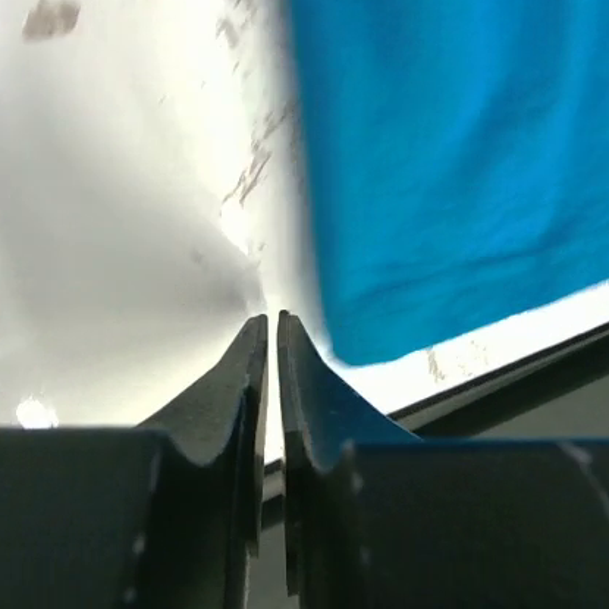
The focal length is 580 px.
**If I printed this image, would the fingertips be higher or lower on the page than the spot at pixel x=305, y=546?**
In the image, the fingertips appear higher than the spot at pixel x=305, y=546.

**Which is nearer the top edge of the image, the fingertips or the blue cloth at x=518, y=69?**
The blue cloth at x=518, y=69 is nearer the top of the image than the fingertips.

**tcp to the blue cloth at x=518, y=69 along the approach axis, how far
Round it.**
5 cm along the approach axis.

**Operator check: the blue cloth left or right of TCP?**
Right, I think.

